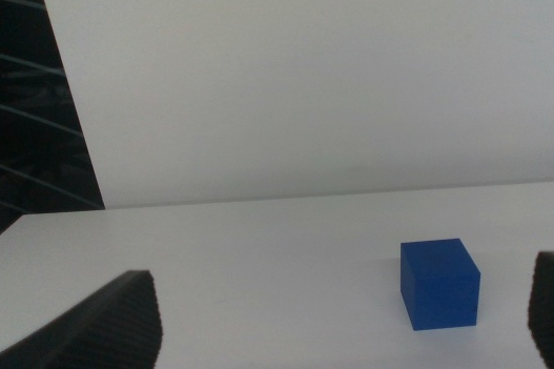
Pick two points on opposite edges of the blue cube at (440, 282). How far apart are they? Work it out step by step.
Actual span: about 6.9 cm
Edge pixels: (437, 239), (444, 326)
Span in the image = sqrt((444 - 437)^2 + (326 - 239)^2) = 87 px
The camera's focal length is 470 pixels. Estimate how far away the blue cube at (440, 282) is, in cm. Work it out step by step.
Depth = focal length * actual span / span in the image = 470 * 6.9 / 87 = 37.3 cm
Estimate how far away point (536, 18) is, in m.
0.560
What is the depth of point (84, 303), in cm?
9.8
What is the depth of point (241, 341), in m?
0.377
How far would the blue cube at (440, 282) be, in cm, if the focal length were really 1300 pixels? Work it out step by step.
Depth = focal length * actual span / span in the image = 1300 * 6.9 / 87 = 103.1 cm
